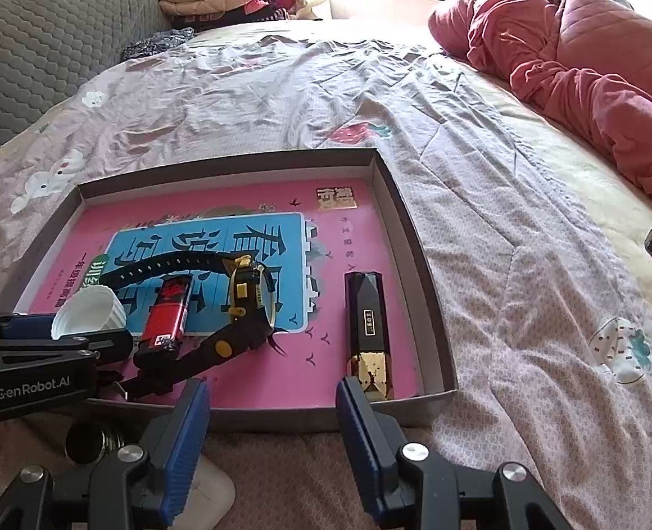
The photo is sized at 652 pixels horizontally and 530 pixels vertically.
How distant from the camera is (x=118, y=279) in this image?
211 millimetres

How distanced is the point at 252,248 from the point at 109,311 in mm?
111

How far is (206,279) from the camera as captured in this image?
22.5 centimetres

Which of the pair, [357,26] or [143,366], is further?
[357,26]

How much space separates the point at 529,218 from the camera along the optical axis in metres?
0.271

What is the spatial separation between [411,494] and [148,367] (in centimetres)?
13.5

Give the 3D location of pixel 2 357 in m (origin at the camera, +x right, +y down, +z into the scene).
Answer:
(-0.113, 0.030, 0.078)

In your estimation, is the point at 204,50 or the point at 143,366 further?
the point at 204,50

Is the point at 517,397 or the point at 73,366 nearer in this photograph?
the point at 73,366

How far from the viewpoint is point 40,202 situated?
32.0 cm

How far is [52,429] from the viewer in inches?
5.55

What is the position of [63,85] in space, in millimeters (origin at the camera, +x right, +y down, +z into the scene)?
(-803, -614, 756)

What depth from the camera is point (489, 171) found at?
336 mm

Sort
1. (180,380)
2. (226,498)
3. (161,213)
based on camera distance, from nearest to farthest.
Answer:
(226,498)
(180,380)
(161,213)

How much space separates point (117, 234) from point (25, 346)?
188 millimetres

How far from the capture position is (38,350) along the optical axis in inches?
4.09

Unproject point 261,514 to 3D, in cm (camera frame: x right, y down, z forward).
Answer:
(-2.7, 11.7, 13.0)

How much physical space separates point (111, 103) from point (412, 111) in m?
0.575

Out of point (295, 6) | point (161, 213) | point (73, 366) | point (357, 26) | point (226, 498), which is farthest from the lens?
point (295, 6)

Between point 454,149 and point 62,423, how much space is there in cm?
45.4

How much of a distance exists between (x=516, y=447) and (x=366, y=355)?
9.7 centimetres

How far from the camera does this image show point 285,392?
0.169 m

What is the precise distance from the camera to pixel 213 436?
0.152m
